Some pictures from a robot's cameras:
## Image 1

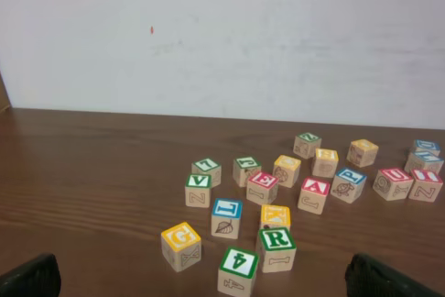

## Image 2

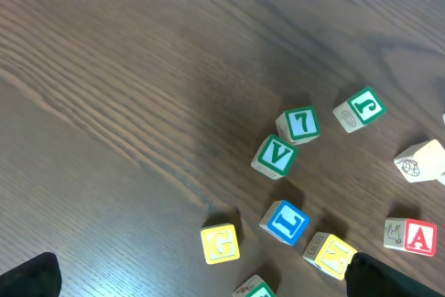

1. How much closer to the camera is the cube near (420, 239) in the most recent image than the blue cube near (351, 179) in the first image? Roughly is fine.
10 centimetres
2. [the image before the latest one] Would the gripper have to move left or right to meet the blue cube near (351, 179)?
right
